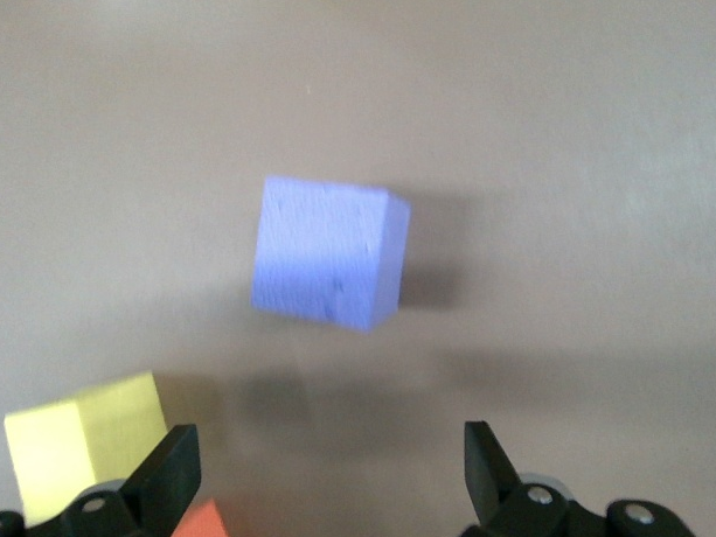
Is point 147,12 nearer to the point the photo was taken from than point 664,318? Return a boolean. false
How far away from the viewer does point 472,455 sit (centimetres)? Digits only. 13.6
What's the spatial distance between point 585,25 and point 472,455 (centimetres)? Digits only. 21.1
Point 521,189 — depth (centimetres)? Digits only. 23.2
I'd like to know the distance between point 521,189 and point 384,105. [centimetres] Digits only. 8.8
